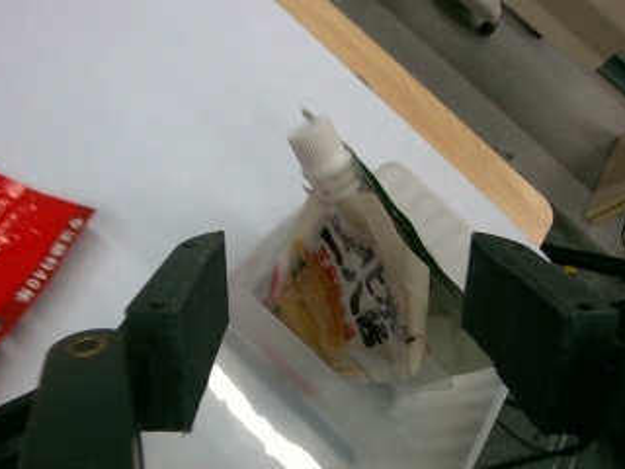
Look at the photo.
Range to the spouted pouch near (350, 284)? No need to be exact. Answer in a sentence.

I'd estimate 0.18 meters.

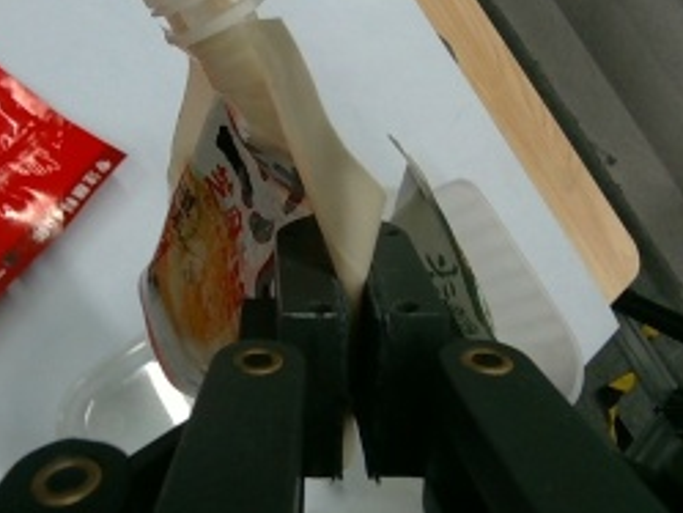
Range to the point at (108, 300)? No need to be exact. Answer in a sentence.

I'd estimate 0.30 meters.

